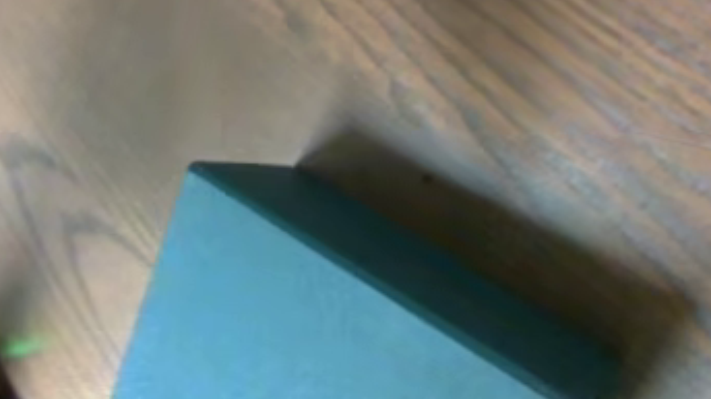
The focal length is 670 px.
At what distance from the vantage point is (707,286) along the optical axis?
10.96 inches

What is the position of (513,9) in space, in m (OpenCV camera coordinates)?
(0.075, -0.090, 0.323)

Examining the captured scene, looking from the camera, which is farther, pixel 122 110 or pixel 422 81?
pixel 122 110

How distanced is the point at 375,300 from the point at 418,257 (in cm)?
5.6

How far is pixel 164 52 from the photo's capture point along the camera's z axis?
44.0 centimetres

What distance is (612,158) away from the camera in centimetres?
29.9

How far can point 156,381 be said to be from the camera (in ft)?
1.08

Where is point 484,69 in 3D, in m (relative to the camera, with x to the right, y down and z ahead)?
(0.063, -0.063, 0.330)

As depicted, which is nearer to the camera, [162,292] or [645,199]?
[645,199]

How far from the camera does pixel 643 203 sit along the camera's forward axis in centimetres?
29.2

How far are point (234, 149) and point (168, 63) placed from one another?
0.08 m

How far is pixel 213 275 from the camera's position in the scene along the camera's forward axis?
31.0 centimetres

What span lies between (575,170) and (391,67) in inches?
4.33

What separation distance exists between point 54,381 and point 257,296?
292 millimetres

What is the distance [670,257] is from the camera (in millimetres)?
286

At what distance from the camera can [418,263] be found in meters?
0.31

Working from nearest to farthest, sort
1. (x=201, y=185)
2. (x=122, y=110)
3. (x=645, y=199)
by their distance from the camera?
(x=645, y=199) < (x=201, y=185) < (x=122, y=110)

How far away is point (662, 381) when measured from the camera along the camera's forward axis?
286mm

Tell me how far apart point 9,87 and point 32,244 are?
0.12 m

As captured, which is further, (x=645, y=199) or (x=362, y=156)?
(x=362, y=156)

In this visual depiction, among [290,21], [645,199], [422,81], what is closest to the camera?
[645,199]

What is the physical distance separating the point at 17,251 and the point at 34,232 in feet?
0.09

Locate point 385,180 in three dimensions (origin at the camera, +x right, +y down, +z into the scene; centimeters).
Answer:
(1.6, -0.9, 35.6)
